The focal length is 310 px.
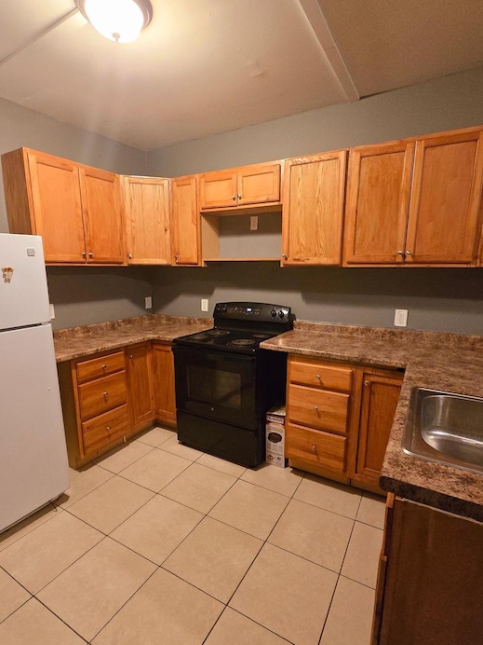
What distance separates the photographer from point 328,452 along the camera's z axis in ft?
6.84

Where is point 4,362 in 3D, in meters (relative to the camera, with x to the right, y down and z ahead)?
(-1.24, 0.21, 1.67)

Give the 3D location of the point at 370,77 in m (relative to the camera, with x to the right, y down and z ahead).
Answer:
(0.81, -1.52, 1.99)

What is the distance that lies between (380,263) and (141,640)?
7.39ft

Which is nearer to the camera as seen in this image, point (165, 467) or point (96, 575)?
point (96, 575)

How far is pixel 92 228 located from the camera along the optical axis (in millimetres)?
2541

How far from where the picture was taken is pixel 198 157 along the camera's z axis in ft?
9.81

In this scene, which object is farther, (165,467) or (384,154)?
(165,467)

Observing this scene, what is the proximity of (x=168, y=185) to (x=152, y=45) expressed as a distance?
115 cm

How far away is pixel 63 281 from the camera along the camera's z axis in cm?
264

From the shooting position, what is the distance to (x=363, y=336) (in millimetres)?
2369

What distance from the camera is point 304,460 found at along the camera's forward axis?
2196 millimetres

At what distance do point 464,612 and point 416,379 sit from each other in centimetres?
88

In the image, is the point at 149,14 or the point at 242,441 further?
the point at 242,441

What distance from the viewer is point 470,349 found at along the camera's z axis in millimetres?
2035

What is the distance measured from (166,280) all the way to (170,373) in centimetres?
109

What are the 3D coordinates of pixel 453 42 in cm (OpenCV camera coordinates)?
(111, -146, 167)

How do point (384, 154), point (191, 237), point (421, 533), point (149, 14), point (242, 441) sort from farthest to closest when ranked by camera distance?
point (191, 237)
point (242, 441)
point (384, 154)
point (149, 14)
point (421, 533)

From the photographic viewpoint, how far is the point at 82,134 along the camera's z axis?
2749 millimetres

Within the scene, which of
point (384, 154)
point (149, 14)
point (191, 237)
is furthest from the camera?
point (191, 237)

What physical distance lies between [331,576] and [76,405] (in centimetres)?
186

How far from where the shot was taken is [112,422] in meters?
2.48

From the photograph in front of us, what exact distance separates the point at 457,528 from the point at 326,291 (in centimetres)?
195
